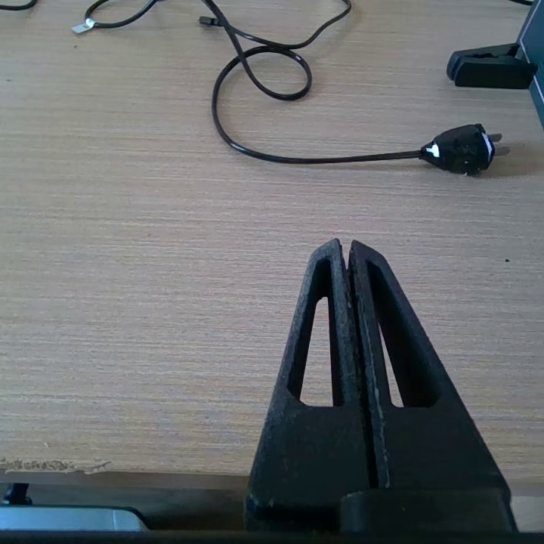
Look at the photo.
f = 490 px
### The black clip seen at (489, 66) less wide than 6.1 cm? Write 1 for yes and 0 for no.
1

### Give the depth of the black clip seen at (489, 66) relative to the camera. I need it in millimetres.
The camera is 358 mm from the black clip seen at (489, 66).

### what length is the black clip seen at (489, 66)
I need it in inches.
I make the black clip seen at (489, 66) about 2.5 in.

